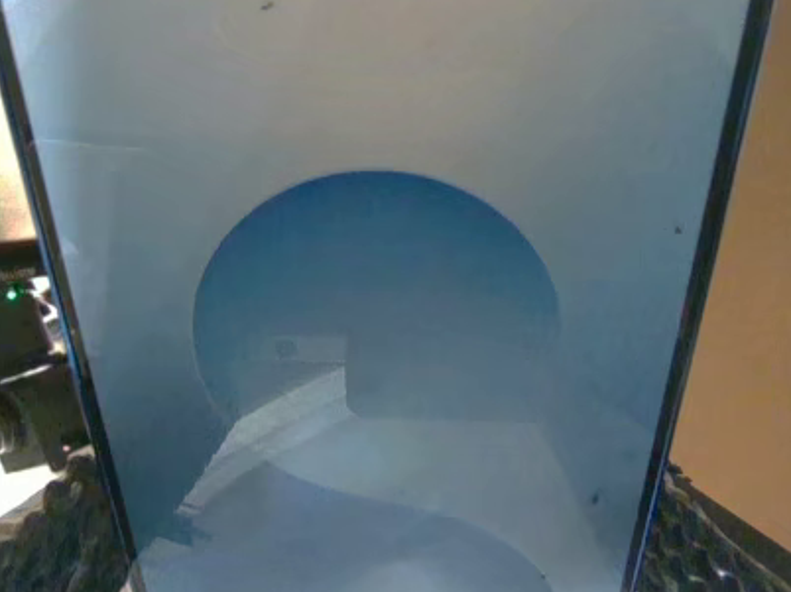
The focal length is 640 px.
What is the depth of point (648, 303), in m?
0.08
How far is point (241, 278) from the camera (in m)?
0.08
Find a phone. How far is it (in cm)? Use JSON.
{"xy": [378, 124], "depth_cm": 6.9}
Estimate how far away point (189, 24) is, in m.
0.07
